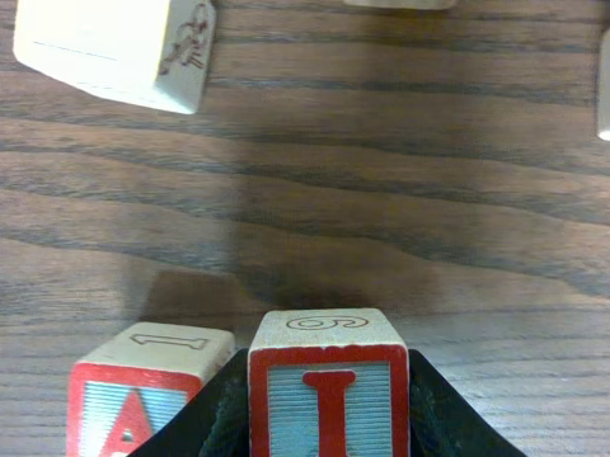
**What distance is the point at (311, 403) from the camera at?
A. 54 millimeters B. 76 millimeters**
B. 76 millimeters

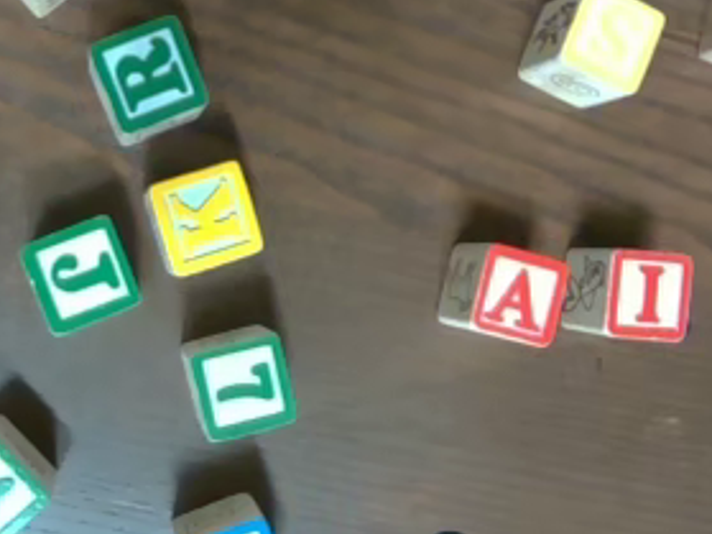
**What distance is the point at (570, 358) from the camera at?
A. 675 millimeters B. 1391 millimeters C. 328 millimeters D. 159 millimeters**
C. 328 millimeters

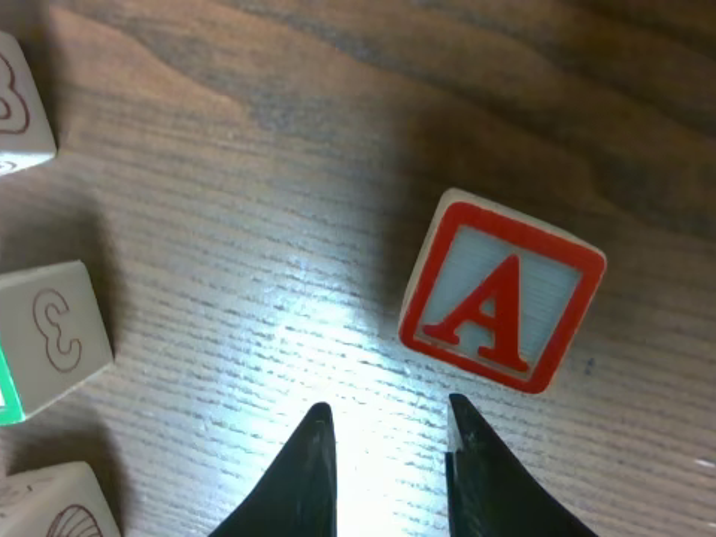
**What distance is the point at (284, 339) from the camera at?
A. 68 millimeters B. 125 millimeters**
B. 125 millimeters

